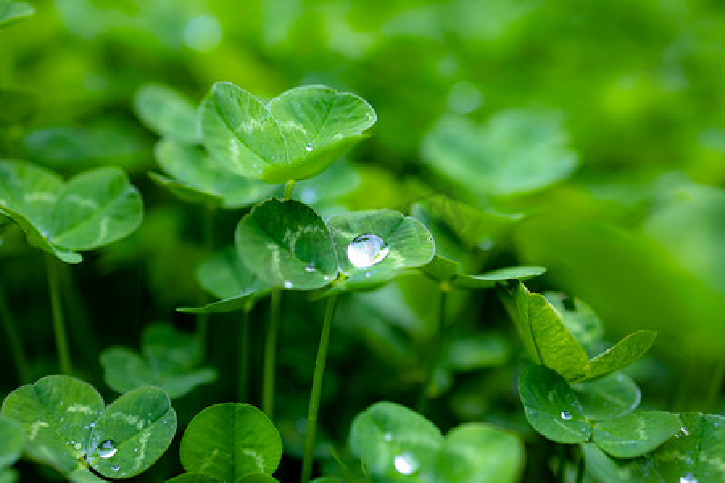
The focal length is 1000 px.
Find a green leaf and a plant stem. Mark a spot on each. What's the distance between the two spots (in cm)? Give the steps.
Green leaf: at (282, 129), depth ≈ 12.1 cm
Plant stem: at (271, 353), depth ≈ 13.0 cm
Difference across the image ≈ 2.8 cm
Depth difference = 13.0 - 12.1 = 0.9 cm
Straight-line distance = √(difference across the image² + depth difference²) = √(2.8² + 0.9²) = 2.9 cm
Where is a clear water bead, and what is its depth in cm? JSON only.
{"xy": [368, 250], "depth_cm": 11.8}
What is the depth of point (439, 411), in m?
0.152
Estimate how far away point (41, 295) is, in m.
0.165
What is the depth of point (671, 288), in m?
0.115
